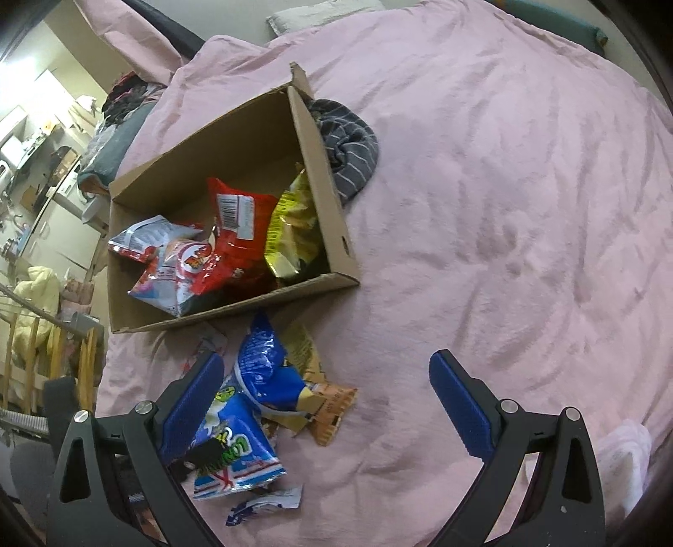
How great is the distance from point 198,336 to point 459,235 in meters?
0.304

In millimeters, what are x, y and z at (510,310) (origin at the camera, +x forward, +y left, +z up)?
(167, -146, -25)

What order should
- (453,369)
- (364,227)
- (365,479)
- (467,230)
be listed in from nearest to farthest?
(453,369), (365,479), (467,230), (364,227)

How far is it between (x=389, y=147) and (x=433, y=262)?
172 mm

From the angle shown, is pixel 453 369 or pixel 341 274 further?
pixel 341 274

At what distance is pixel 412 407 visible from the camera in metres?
0.173

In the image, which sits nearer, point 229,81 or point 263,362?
point 263,362

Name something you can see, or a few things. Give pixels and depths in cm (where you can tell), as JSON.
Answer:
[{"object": "yellow bag", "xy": [290, 227], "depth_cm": 19.4}, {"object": "cardboard box", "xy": [332, 210]}, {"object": "red bag", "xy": [235, 227], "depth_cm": 19.6}]

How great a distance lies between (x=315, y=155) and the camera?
20.4cm

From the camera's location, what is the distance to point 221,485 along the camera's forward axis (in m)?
0.156

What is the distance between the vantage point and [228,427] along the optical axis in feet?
0.593

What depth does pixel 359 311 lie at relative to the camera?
226 mm

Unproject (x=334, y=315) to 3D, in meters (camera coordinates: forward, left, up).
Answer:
(0.233, -0.007, -0.033)

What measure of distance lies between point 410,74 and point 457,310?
0.443 meters

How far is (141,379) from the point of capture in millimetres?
277

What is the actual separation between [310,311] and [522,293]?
0.193 m

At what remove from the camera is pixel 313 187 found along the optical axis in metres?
0.167

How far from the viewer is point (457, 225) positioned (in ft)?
0.732
